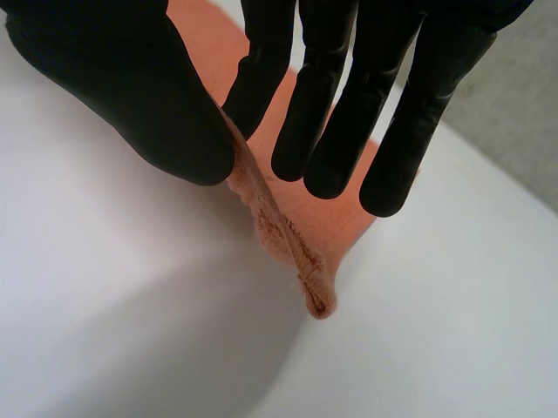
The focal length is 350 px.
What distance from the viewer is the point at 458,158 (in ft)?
1.91

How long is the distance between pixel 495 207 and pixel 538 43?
0.28m

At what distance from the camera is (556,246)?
1.624 feet

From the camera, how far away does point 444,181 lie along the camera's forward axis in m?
0.50

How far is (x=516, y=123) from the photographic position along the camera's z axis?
1.959ft

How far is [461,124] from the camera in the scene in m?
0.65

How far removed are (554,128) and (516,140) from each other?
5.5 centimetres

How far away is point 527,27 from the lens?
1.797ft

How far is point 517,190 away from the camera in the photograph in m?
0.59

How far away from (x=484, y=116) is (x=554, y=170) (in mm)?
147

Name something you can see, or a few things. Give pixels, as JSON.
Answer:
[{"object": "towel", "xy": [289, 235]}]

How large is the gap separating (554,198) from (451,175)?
0.763ft

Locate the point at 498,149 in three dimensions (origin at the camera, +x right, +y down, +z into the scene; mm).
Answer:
(410, -105, 628)

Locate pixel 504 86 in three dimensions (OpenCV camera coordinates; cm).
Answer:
(39.7, -20.8, 59.1)

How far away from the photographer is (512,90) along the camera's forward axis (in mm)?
587
